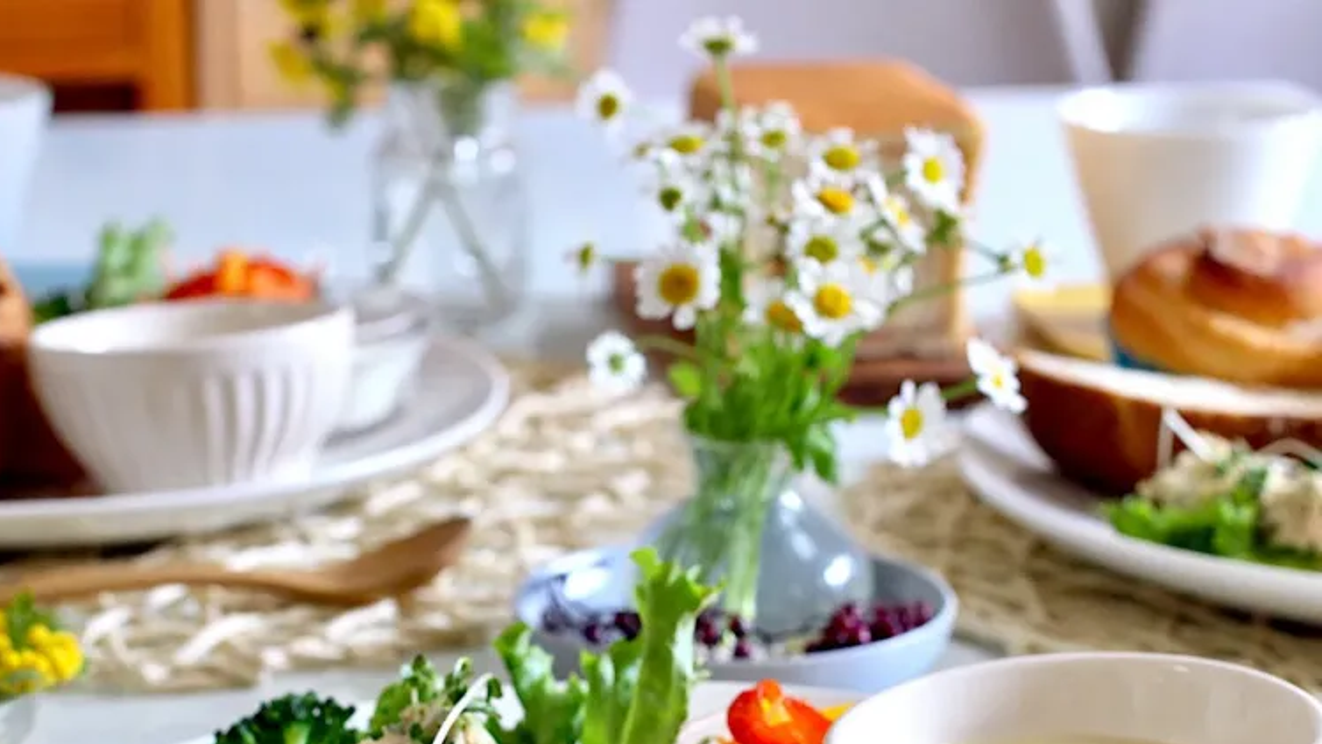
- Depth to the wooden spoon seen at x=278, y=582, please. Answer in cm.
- 90.9 cm
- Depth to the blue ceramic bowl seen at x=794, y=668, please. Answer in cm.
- 78.8 cm
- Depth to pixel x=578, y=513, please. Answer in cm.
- 98.5 cm
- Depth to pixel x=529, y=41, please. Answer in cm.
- 115.6 cm
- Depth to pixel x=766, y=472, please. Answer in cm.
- 82.9 cm
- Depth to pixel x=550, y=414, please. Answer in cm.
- 109.3 cm
